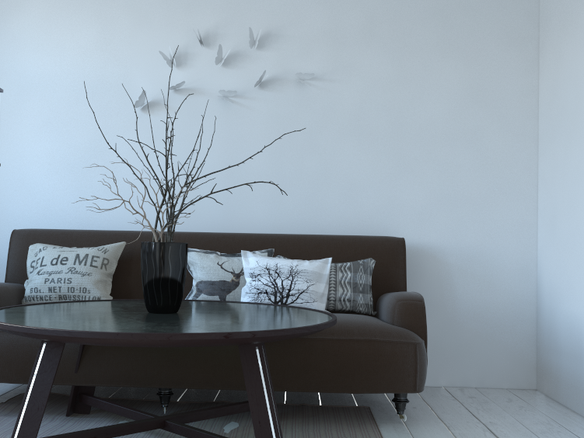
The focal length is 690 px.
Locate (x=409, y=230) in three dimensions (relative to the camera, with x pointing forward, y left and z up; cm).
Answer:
(392, -66, -6)

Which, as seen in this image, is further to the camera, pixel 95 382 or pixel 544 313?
pixel 544 313

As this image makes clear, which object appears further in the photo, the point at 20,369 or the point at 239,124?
the point at 239,124

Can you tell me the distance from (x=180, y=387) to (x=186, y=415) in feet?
0.92

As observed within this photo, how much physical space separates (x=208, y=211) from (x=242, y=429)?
4.73 ft

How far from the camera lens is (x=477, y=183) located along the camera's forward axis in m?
3.93

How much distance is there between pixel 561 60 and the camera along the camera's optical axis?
3630mm

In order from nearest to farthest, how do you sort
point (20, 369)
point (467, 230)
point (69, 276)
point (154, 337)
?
point (154, 337) < point (20, 369) < point (69, 276) < point (467, 230)

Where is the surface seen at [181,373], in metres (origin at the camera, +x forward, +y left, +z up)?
(2.91, 0.47, -0.66)

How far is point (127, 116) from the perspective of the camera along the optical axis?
3953 mm

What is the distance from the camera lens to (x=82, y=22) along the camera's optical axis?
3978mm

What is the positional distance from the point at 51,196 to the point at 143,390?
1249 mm

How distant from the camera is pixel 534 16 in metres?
3.97

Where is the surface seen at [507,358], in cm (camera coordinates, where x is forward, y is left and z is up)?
(389, -120, -78)

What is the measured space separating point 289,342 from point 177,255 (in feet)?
2.21

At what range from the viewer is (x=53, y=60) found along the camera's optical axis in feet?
13.0

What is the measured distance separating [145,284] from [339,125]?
5.83ft

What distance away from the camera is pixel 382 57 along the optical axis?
3.96 metres

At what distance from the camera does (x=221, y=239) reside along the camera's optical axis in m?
3.69

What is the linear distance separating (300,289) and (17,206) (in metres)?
1.79

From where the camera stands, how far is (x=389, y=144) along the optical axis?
3943 mm

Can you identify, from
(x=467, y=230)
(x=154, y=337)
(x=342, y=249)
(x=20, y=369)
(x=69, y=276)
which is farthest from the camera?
(x=467, y=230)

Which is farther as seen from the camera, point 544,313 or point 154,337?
point 544,313
